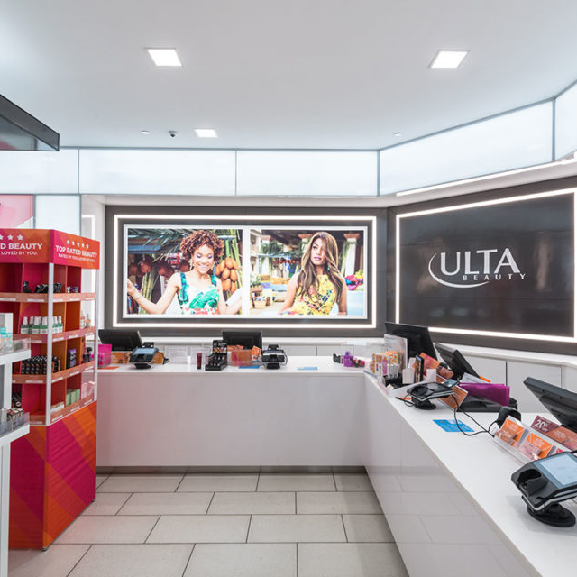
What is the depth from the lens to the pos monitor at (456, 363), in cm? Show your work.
Opposite edges: (435, 343), (483, 377)
Real span across the view ≈ 43.3 cm
Span in the image = √((483 - 435)² + (377 - 343)²) = 59 px
Focal length ≈ 400 px
Distance = focal length · real span / span in the image = 400 · 43.3 / 59 = 293.6 cm
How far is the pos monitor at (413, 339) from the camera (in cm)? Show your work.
Opposite edges: (385, 323), (437, 359)
Real span across the view ≈ 48.8 cm
Span in the image = √((437 - 385)² + (359 - 323)²) = 63 px
Distance = focal length · real span / span in the image = 400 · 48.8 / 63 = 309.8 cm
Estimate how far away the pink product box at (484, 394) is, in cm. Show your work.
Opposite edges: (458, 386), (510, 391)
Real span across the view ≈ 32.9 cm
Span in the image = √((510 - 458)² + (391 - 386)²) = 52 px
Distance = focal length · real span / span in the image = 400 · 32.9 / 52 = 253.1 cm
